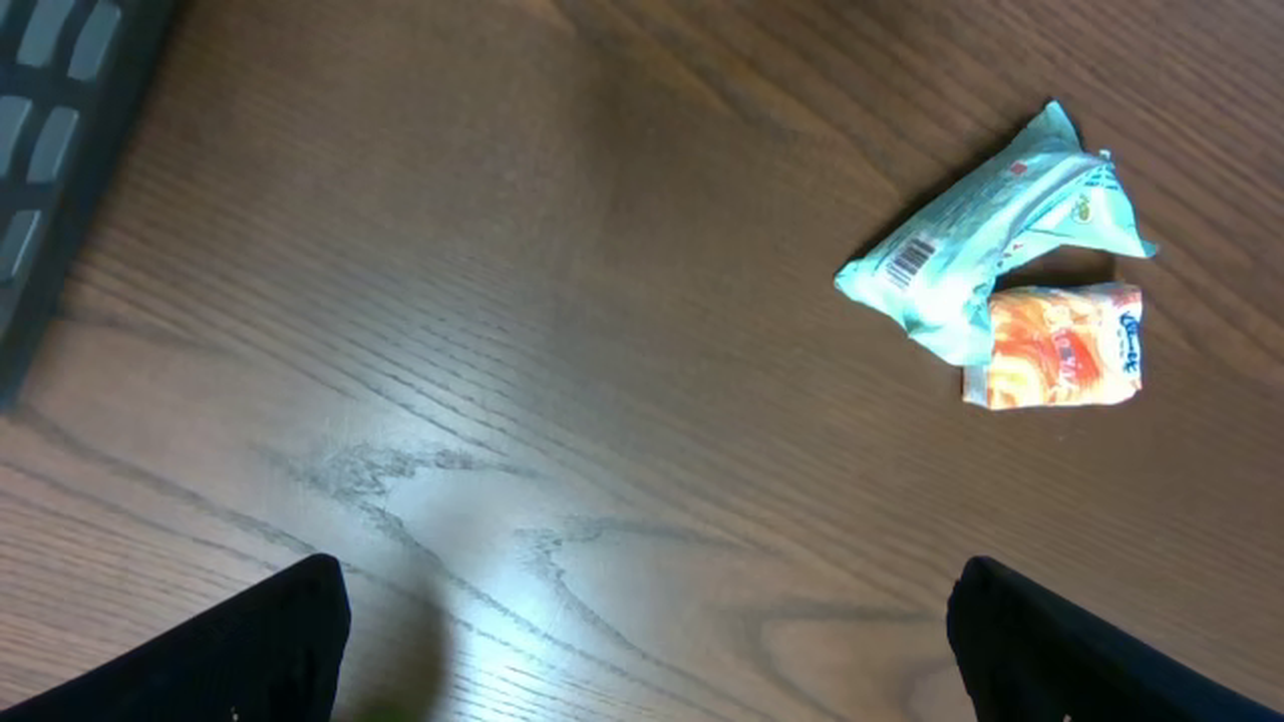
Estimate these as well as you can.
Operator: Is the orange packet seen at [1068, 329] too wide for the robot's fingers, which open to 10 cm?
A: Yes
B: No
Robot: B
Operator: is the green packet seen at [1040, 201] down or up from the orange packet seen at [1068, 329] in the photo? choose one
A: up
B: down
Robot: A
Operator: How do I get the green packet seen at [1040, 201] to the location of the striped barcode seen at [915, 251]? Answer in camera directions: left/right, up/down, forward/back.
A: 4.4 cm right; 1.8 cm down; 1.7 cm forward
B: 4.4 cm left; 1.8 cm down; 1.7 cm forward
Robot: B
